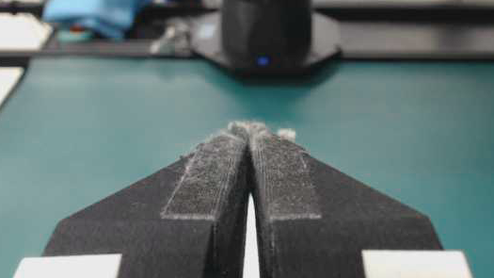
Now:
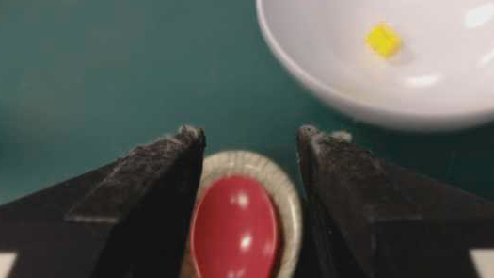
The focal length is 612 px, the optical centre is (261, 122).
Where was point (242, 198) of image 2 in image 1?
out of view
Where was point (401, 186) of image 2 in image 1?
on the gripper
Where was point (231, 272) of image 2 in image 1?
out of view
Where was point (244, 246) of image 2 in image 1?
out of view
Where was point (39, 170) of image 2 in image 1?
out of view
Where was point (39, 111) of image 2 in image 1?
out of view
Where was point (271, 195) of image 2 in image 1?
out of view
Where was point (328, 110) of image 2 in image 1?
out of view
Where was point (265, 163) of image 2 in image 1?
out of view
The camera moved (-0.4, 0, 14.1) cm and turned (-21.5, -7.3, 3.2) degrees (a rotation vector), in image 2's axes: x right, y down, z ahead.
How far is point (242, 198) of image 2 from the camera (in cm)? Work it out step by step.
Same point in image 1: out of view, so can't triangulate
Depth ≈ 27.6 cm
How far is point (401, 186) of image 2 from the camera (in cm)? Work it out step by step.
Same point in image 1: it moves with the camera, so can't triangulate
Depth ≈ 10.5 cm
